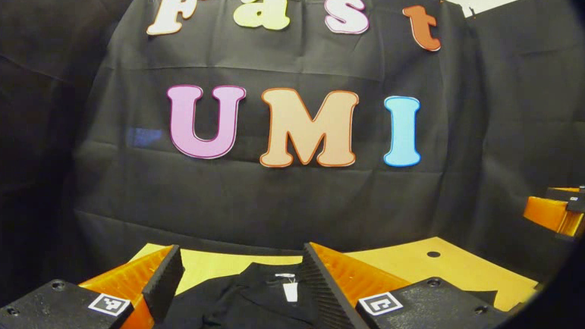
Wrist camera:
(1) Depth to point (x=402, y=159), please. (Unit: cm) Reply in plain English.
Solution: The estimated depth of point (x=402, y=159) from the camera is 85.7 centimetres.
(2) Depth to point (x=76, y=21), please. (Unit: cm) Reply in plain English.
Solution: The estimated depth of point (x=76, y=21) from the camera is 41.7 centimetres.
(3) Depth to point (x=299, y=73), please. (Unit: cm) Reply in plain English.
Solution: The estimated depth of point (x=299, y=73) from the camera is 83.4 centimetres.
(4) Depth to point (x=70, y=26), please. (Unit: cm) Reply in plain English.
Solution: The estimated depth of point (x=70, y=26) from the camera is 39.9 centimetres.
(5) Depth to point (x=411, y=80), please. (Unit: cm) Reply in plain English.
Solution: The estimated depth of point (x=411, y=80) from the camera is 84.6 centimetres.
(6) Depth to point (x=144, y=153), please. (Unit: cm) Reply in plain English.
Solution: The estimated depth of point (x=144, y=153) from the camera is 79.4 centimetres.
